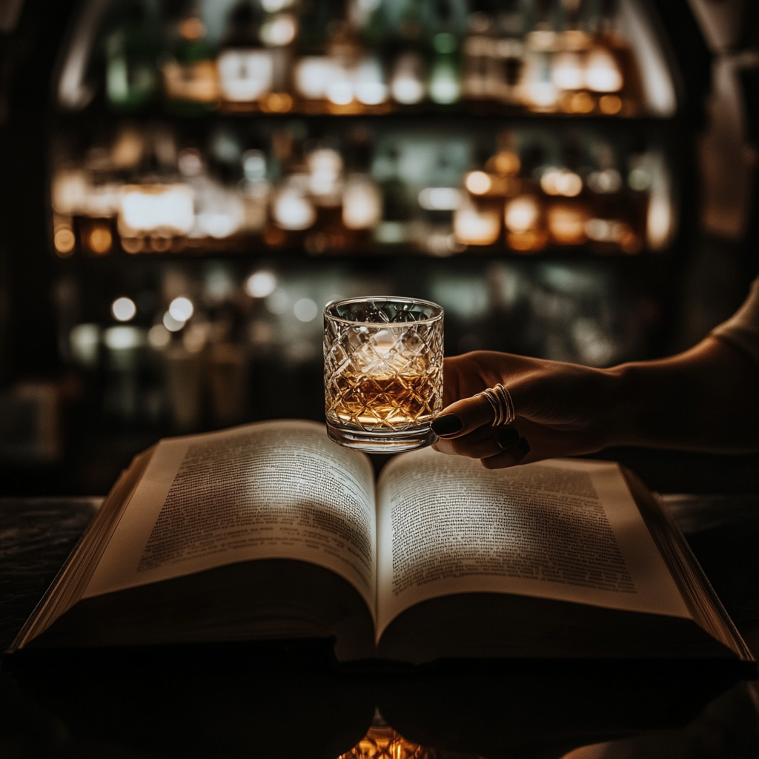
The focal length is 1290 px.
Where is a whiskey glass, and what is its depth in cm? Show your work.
Pixel: (382, 373)
Opposite edges: (382, 451), (383, 296)
Size in pixels = sqrt((383 - 382)**2 + (451 - 296)**2) = 155 px
True size ~ 10.2 cm
Distance = focal length * true size / size in pixels = 1290 * 10.2 / 155 = 84.9 cm
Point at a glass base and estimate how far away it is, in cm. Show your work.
Pixel: (382, 439)
Opposite edges: (329, 437), (436, 441)
Size in pixels = sqrt((436 - 329)**2 + (441 - 437)**2) = 107 px
True size ~ 7.0 cm
Distance = focal length * true size / size in pixels = 1290 * 7.0 / 107 = 84.4 cm
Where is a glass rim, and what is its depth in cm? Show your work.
Pixel: (384, 299)
Opposite edges: (323, 310), (445, 310)
Size in pixels = 445 - 323 = 122 px
True size ~ 8.2 cm
Distance = focal length * true size / size in pixels = 1290 * 8.2 / 122 = 86.7 cm
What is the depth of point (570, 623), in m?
0.73
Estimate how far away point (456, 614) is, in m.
0.73
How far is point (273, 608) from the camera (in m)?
0.73
